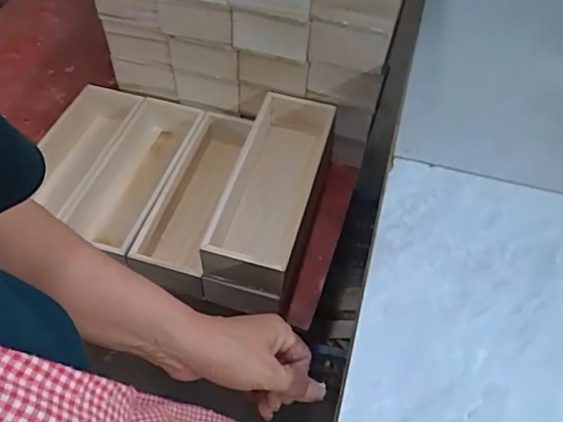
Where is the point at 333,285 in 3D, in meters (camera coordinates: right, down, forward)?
(0.115, 0.165, 1.131)

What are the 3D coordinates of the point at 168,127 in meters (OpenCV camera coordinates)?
(-0.189, -0.139, 0.858)

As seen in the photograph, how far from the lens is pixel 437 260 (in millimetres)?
451

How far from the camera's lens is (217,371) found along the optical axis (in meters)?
0.394

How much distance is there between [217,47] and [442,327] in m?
0.498

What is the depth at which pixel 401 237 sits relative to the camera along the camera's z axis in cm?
46.4

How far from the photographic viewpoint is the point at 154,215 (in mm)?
718

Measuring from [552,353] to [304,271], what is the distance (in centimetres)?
37.0

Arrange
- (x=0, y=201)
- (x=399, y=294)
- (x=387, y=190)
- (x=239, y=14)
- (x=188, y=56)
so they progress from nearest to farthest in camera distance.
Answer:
1. (x=0, y=201)
2. (x=399, y=294)
3. (x=387, y=190)
4. (x=239, y=14)
5. (x=188, y=56)

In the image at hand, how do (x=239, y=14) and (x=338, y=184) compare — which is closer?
(x=239, y=14)

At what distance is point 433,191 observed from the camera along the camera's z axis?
1.629 ft

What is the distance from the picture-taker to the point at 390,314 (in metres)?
0.413

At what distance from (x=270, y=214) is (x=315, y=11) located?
26.7 centimetres

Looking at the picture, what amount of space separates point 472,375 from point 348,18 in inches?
17.22

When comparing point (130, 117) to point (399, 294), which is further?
point (130, 117)

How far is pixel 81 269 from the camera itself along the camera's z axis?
36.9 centimetres

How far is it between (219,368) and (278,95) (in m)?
0.466

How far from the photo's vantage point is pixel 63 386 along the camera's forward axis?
0.594ft

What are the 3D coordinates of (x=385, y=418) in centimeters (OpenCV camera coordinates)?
(7.4, 14.7, 36.4)

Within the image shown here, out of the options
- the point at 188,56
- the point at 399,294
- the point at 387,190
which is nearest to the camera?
the point at 399,294

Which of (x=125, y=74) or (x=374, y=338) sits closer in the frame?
(x=374, y=338)

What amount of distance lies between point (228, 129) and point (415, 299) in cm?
48.7

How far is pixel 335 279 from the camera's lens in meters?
1.127
